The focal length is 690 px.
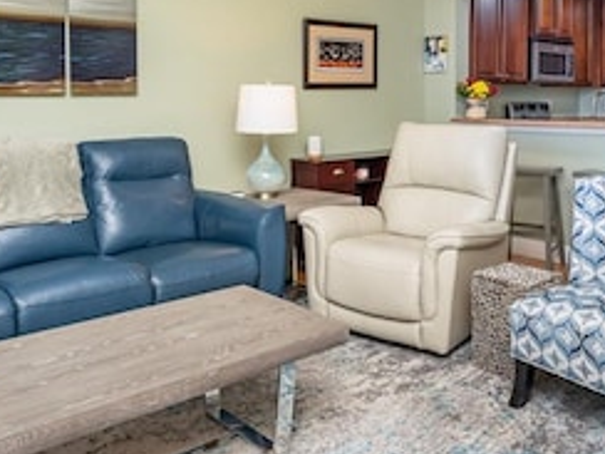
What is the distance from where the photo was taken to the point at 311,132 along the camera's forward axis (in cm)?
485

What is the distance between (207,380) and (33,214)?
1.57 metres

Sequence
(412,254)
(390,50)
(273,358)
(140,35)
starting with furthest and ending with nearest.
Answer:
(390,50)
(140,35)
(412,254)
(273,358)

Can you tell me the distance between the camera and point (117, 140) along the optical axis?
3731 millimetres

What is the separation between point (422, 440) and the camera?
8.28 ft

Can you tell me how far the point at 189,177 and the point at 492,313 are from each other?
178 cm

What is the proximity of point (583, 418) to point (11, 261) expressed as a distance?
8.03 ft

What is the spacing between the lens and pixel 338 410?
9.09ft

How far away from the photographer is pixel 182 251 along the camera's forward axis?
3.37 m

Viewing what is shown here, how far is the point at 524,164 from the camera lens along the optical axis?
4790 millimetres

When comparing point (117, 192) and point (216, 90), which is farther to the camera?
point (216, 90)

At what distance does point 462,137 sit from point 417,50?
2064 millimetres

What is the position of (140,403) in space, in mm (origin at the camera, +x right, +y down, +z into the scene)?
(-418, 447, 1976)

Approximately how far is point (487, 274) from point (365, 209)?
92 centimetres

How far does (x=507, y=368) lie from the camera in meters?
2.97

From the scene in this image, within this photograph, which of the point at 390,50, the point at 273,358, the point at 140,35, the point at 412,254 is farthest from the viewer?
the point at 390,50

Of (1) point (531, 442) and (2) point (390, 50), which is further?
(2) point (390, 50)

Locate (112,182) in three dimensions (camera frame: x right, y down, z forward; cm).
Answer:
(-93, -25, 354)

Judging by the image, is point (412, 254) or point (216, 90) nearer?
point (412, 254)

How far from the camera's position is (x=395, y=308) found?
10.7ft

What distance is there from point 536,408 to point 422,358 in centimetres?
63

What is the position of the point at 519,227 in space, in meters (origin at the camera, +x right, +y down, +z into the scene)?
(1.64, -0.02, 5.09)

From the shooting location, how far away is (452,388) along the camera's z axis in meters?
2.93
